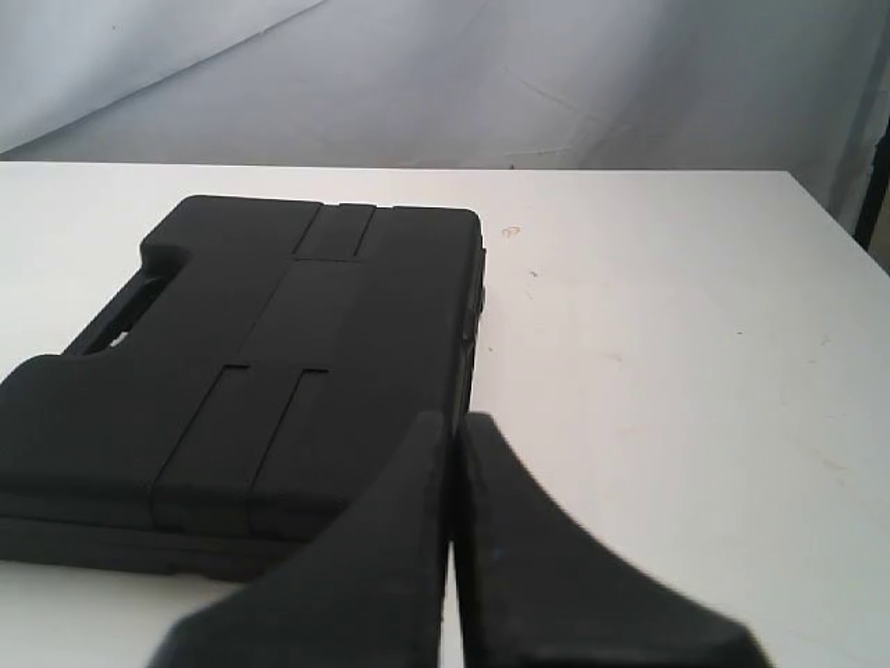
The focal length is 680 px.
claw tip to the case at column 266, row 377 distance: 0.227 meters
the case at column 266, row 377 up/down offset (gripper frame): down: 0.073 meters
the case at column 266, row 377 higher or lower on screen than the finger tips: higher
